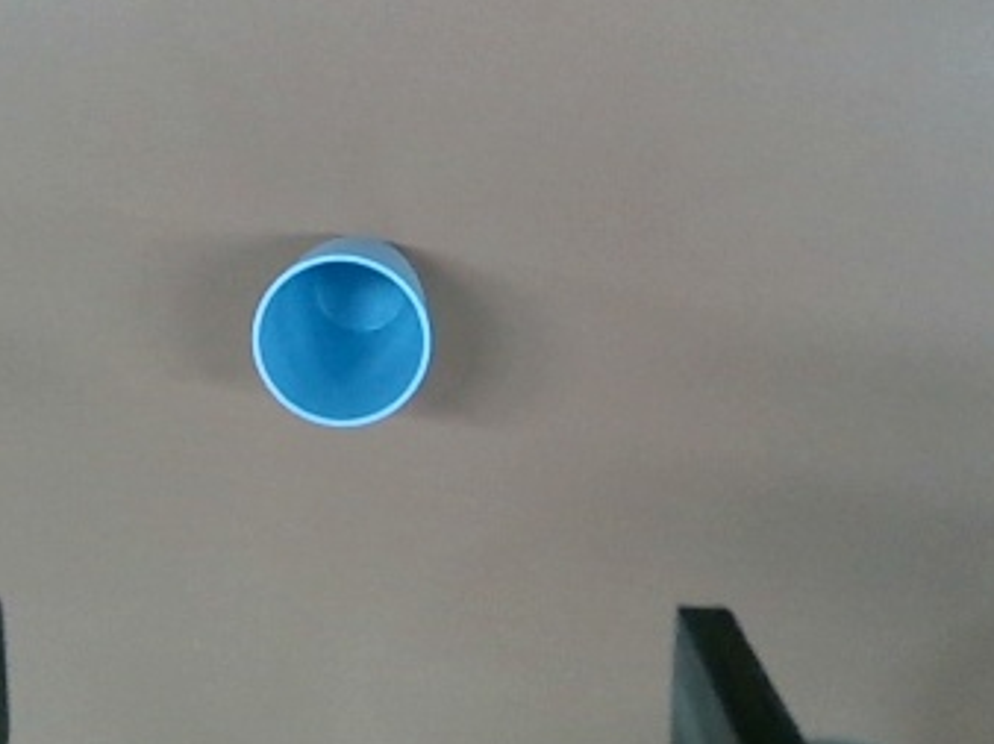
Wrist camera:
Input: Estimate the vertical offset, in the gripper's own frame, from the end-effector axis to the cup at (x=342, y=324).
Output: Move 4.8 cm down.
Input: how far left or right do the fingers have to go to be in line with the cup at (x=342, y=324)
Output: Approximately 2.9 cm left.
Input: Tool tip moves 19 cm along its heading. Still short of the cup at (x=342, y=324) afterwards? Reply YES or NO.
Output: YES
